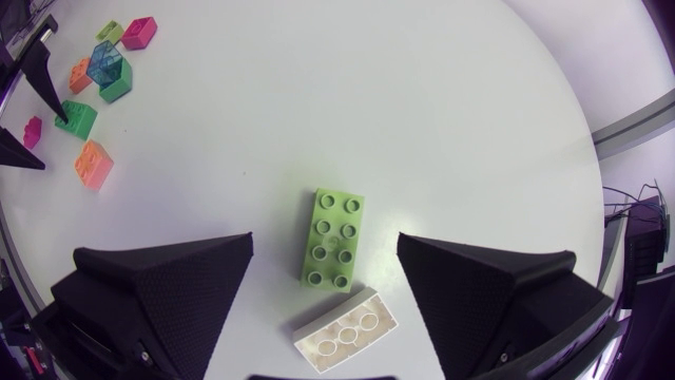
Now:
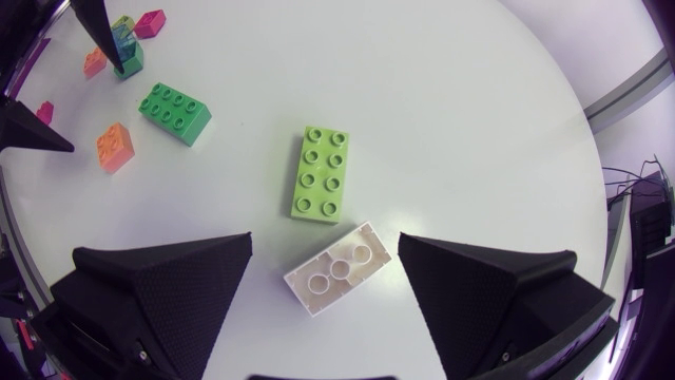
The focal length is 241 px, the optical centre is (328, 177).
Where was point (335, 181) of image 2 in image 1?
[348, 253]
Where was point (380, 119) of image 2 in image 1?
[396, 171]
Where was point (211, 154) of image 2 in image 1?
[212, 208]
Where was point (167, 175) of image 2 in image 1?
[165, 227]
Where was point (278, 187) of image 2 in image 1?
[286, 249]
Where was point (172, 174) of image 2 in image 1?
[170, 226]
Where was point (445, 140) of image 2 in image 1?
[460, 192]
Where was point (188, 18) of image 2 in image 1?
[182, 26]
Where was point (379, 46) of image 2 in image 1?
[399, 77]
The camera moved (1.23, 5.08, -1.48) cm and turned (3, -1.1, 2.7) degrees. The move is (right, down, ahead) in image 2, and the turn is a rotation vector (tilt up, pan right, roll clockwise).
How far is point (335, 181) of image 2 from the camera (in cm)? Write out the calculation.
Match in image 1: (348, 253)
Lens distortion: small
Without the rotation = (348, 253) rotated by (-3, 1.1, -2.7) degrees = (357, 266)
Disparity in y = 266 - 181 = 85 px
Pixels from centre = 266 - 177 = 89 px
Depth = (focal length * move down - pixels from centre * move ahead) / disparity = (241 * 5.08 - 89 * (-1.48)) / 85 = (1224.28 - (-131.72)) / 85 = 1356 / 85 = 16.0 cm
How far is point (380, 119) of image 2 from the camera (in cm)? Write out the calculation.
Match in image 1: (396, 171)
Lens distortion: small
Without the rotation = (396, 171) rotated by (-3, 1.1, -2.7) degrees = (401, 180)
Disparity in y = 180 - 119 = 61 px
Pixels from centre = 180 - 177 = 3 px
Depth = (focal length * move down - pixels from centre * move ahead) / disparity = (241 * 5.08 - 3 * (-1.48)) / 61 = (1224.28 - (-4.44)) / 61 = 1228.72 / 61 = 20.1 cm
